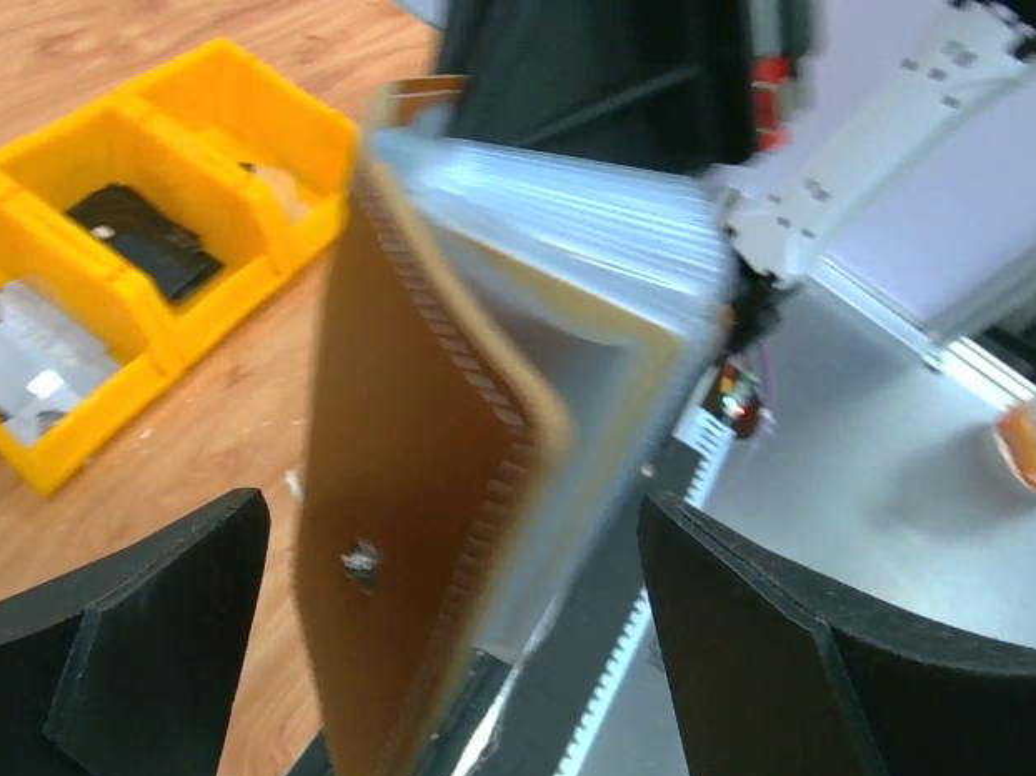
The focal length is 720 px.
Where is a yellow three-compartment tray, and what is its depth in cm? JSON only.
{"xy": [214, 115], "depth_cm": 63.5}
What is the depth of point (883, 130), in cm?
45.7
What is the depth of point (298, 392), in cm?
53.4
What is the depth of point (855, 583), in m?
0.60
